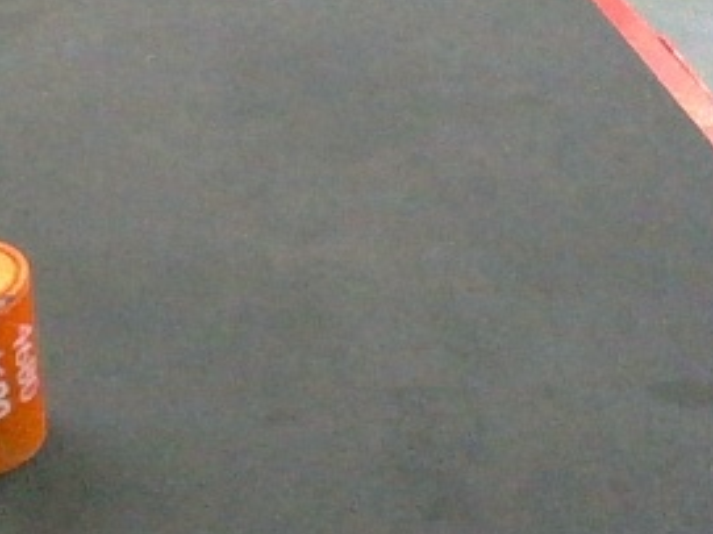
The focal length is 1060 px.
**Say which is nearer to the lens: the surface at (614, 182) or the surface at (3, 290).**
surface at (3, 290)

**Which has more distance from the camera: the surface at (464, 382) or the surface at (22, 364)?**
surface at (464, 382)

**Is the surface at (661, 474) more remote from the camera than the surface at (267, 124)?**
No

**What depth does the camera see the surface at (485, 466) at, in centimetres? Leave out the unit.**
43.1

